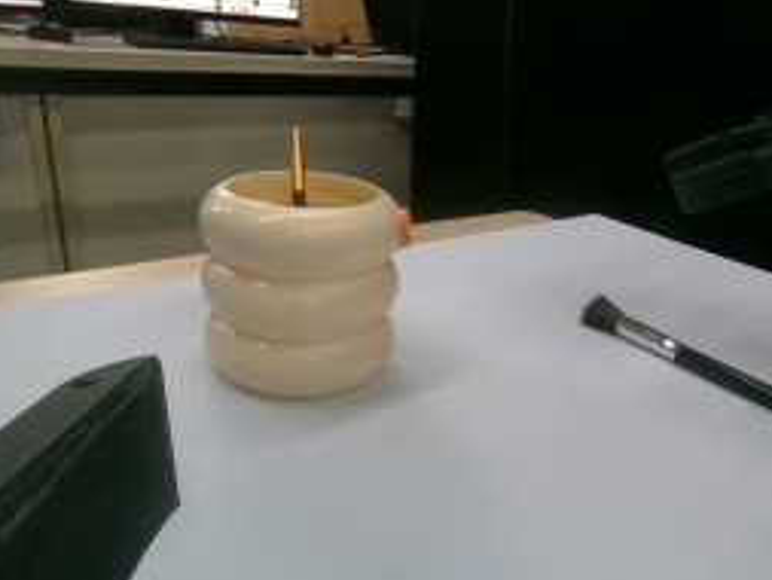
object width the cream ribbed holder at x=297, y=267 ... 10 cm
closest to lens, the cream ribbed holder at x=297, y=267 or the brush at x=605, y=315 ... the cream ribbed holder
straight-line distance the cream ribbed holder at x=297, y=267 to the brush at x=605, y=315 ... 23 cm
